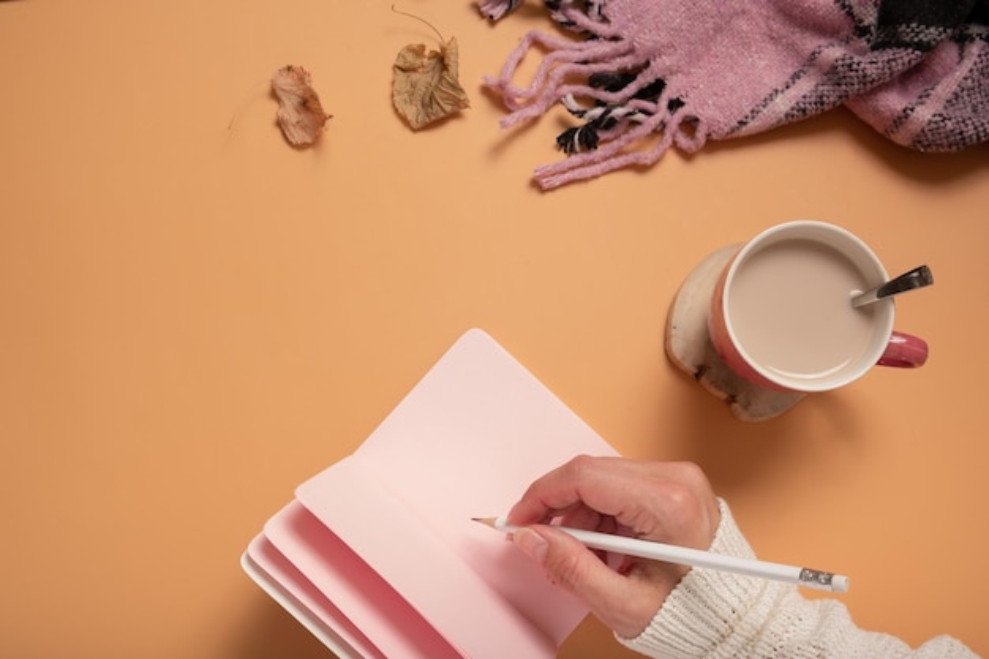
[INFO] the pink coffee mug at pixel (806, 312) physical width: 91 mm.
[INFO] farther of the pink coffee mug at pixel (806, 312) and the white pencil at pixel (692, 558): The pink coffee mug.
[INFO] the white pencil at pixel (692, 558) estimated length: 173 mm.
[INFO] the white pencil at pixel (692, 558) measured width: 7 mm.
